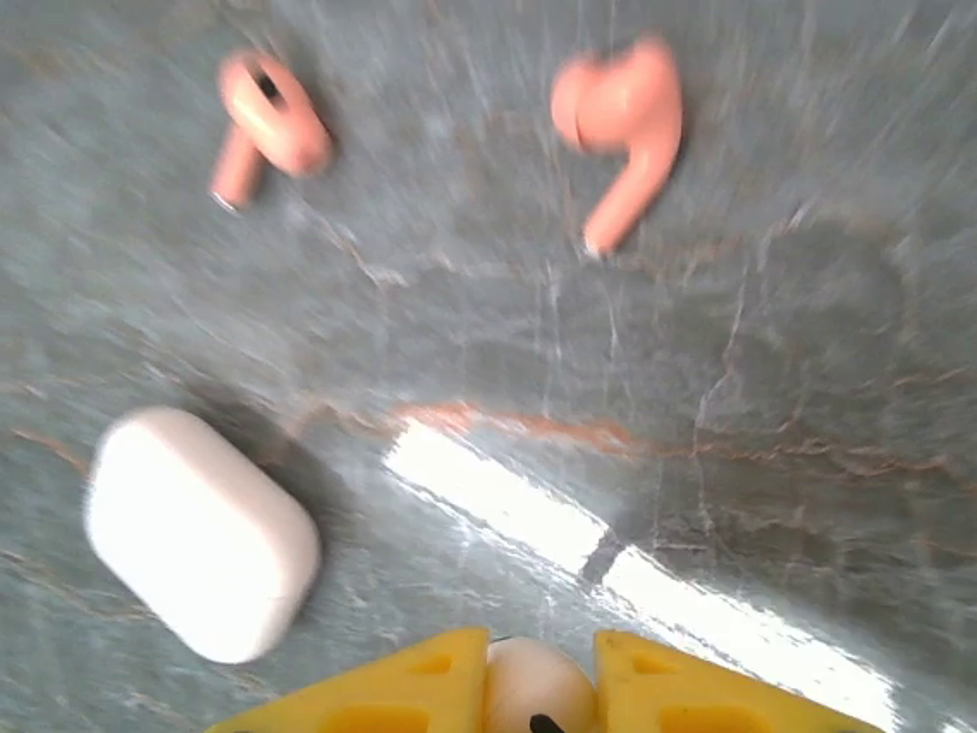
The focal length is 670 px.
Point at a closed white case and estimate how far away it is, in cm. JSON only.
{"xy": [202, 530], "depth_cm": 14.4}
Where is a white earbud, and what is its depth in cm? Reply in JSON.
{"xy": [540, 709], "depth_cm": 8.2}
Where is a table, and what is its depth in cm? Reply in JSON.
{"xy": [847, 396], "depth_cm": 10.8}
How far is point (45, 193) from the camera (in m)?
0.18
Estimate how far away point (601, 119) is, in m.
0.11
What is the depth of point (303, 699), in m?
0.07
